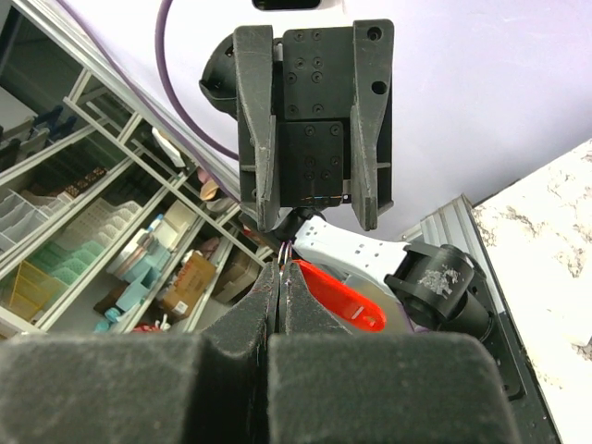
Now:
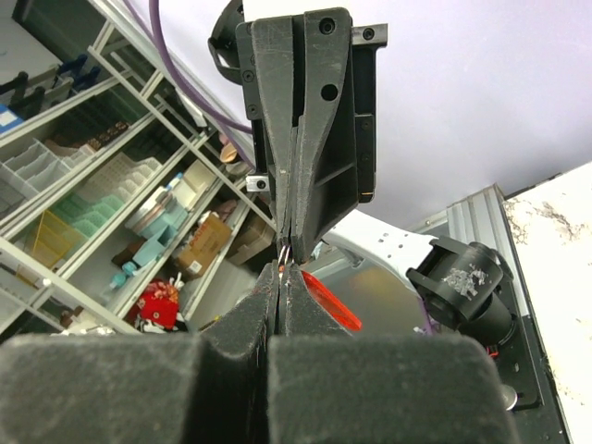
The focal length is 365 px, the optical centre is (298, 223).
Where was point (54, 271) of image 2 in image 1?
[32, 323]
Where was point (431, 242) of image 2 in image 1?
[405, 248]
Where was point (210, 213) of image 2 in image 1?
[193, 251]
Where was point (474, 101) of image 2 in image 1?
[432, 119]
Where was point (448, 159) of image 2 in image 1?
[416, 175]
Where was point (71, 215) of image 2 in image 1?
[50, 265]
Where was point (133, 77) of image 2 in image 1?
[110, 124]
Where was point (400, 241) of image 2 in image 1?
[375, 251]
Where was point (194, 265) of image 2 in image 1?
[180, 305]
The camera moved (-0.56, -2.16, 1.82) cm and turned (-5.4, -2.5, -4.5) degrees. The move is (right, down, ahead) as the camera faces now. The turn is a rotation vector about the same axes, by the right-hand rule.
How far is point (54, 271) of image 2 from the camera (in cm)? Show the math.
Same point in image 1: (32, 323)
Lens distortion: small
Corrected for the turn = (32, 323) rotated by (5.4, 2.5, 4.5) degrees = (55, 265)
Disparity in y = 265 − 271 = -6 px, too small to triangulate
Estimated depth ≈ 168.3 cm
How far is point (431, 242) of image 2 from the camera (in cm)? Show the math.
Same point in image 1: (405, 248)
Lens distortion: small
Corrected for the turn = (405, 248) rotated by (5.4, 2.5, 4.5) degrees = (421, 223)
Disparity in y = 223 − 242 = -19 px
Pixels from centre = 223 − 223 = 0 px
Depth = (focal length × move down − pixels from centre × move ahead) ÷ disparity = (365 × (-2.16) − 0 × 1.82) ÷ (-19) = (-788.4 − 0) ÷ (-19) = -788.4 ÷ (-19) = 41.5 cm
